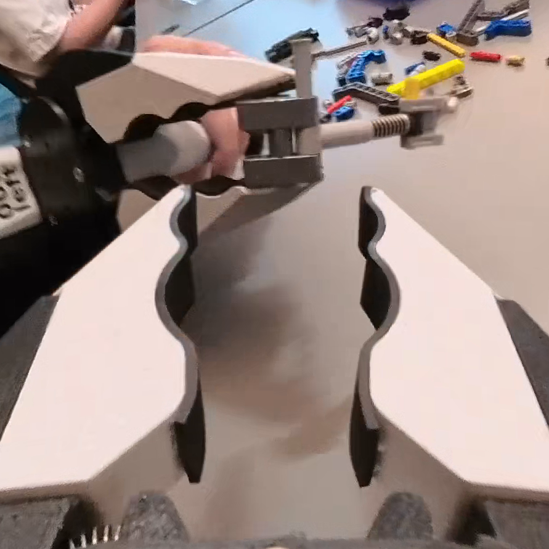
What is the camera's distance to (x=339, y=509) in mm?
185

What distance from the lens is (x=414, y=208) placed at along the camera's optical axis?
27.2 centimetres

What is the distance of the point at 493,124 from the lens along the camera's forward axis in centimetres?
29.3

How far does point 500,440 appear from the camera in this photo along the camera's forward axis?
6.9 centimetres

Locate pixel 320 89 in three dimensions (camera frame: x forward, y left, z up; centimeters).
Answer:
(41.3, -4.0, 16.0)

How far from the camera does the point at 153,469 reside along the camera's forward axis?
72 mm

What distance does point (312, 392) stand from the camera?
221mm

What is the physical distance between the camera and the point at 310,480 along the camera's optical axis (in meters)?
0.20

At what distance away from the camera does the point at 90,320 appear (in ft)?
0.29

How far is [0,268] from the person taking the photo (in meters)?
0.29

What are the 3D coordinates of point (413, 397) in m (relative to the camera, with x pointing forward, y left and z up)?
(0.075, -0.021, -0.018)
